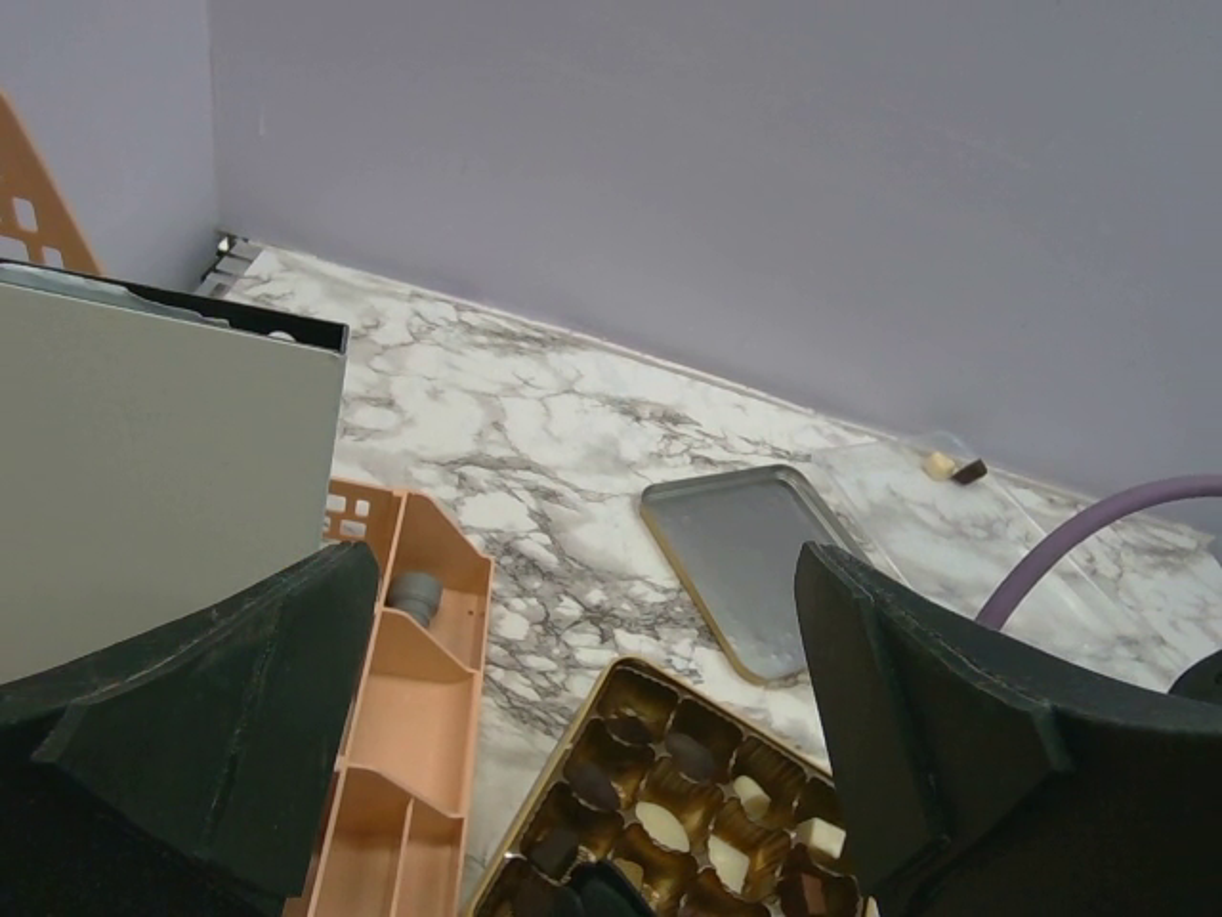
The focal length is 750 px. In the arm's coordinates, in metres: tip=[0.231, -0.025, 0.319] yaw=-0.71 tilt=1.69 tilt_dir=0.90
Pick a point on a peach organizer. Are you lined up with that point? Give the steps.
Peach organizer: pixel (401, 822)
Spot straight below the gripper: below the picture
Error right in the picture ~ -0.011 m
Error up in the picture ~ 0.048 m
Picture right, in the arm's axes = (cos(yaw), sin(yaw)) = (cos(-0.71), sin(-0.71)) = (0.758, -0.652)
Picture up, in the arm's axes = (-sin(yaw), cos(yaw)) = (0.652, 0.758)
Move = error right * picture right + error up * picture up = -0.011 * (0.758, -0.652) + 0.048 * (0.652, 0.758) = (0.023, 0.044) m
Goal = tip + move = (0.231, -0.025) + (0.023, 0.044) = (0.254, 0.019) m
Distance to move = sqrt(0.023**2 + 0.044**2) = 0.050 m
Lined up (within 0.02 m)? 0.050 >= 0.02, so no
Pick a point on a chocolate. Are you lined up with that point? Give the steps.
Chocolate: pixel (694, 759)
Spot straight below the gripper: below the picture
Error right in the picture ~ 0.145 m
Error up in the picture ~ 0.105 m
Picture right, in the arm's axes = (cos(yaw), sin(yaw)) = (cos(-0.71), sin(-0.71)) = (0.758, -0.652)
Picture up, in the arm's axes = (-sin(yaw), cos(yaw)) = (0.652, 0.758)
Move = error right * picture right + error up * picture up = 0.145 * (0.758, -0.652) + 0.105 * (0.652, 0.758) = (0.178, -0.015) m
Goal = tip + move = (0.231, -0.025) + (0.178, -0.015) = (0.409, -0.040) m
Distance to move = sqrt(0.178**2 + (-0.015)**2) = 0.179 m
Lined up (within 0.02 m)? 0.179 >= 0.02, so no
